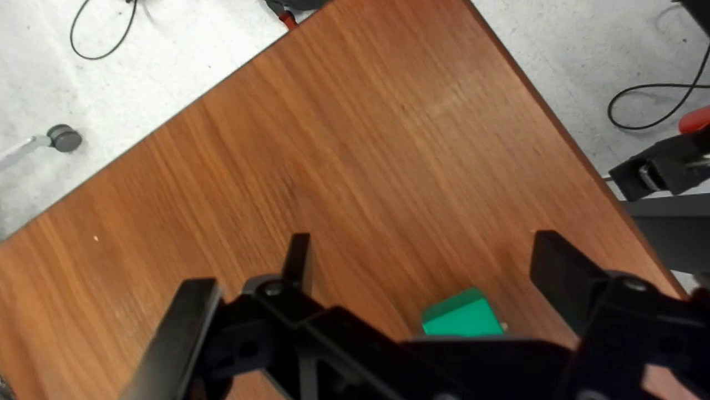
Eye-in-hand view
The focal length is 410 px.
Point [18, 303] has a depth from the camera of 9.8 inches.
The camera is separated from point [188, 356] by 3.3 inches.
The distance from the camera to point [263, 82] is 9.1 inches.
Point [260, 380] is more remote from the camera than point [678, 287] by 1.3 inches.
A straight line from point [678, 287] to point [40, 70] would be 60.9 inches long.
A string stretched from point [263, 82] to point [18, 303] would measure 7.9 inches.
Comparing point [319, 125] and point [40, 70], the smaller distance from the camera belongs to point [319, 125].
